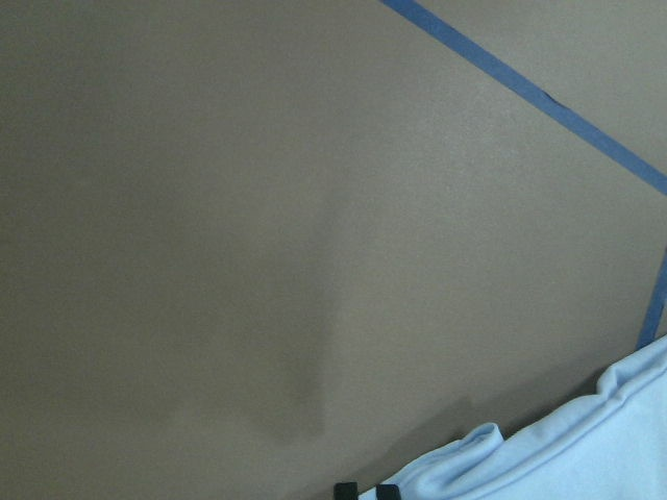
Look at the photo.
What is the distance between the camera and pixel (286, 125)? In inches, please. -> 7.9 inches.
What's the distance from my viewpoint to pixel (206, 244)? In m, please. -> 0.187 meters.
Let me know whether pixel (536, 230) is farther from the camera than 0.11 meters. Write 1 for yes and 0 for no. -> 1
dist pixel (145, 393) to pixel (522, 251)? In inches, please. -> 6.8 inches.
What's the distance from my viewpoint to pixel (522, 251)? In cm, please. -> 22.9 centimeters.
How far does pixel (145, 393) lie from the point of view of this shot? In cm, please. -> 17.6 centimeters.
